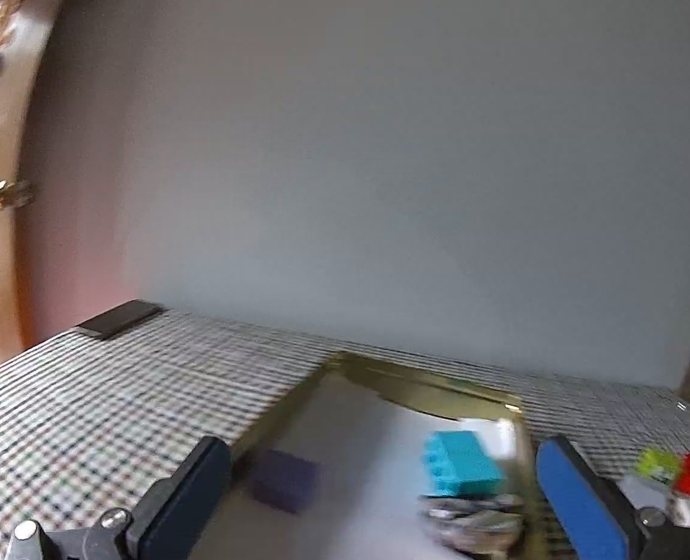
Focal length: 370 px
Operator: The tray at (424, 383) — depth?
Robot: 13.8 inches.
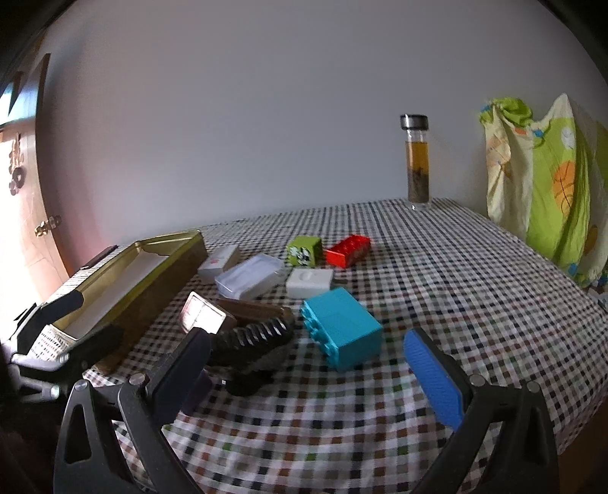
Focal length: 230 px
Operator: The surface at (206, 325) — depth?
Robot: 7.7 inches.
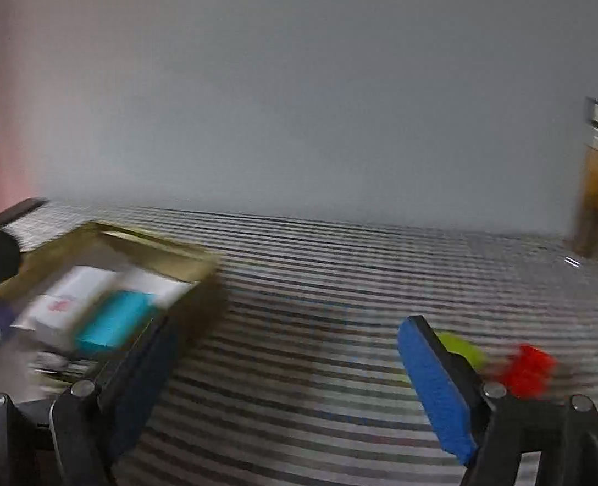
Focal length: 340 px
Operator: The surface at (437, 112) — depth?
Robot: 15.3 inches.
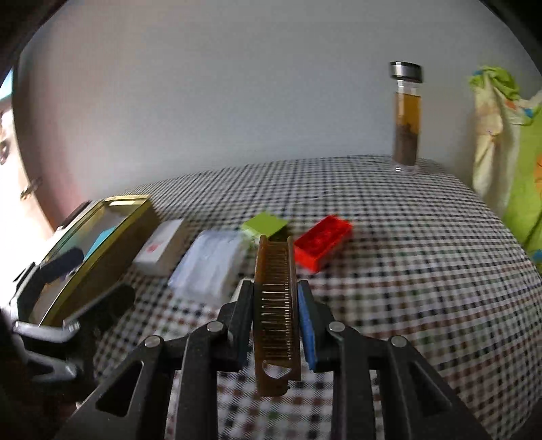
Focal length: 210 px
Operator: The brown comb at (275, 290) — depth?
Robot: 4.5 inches.
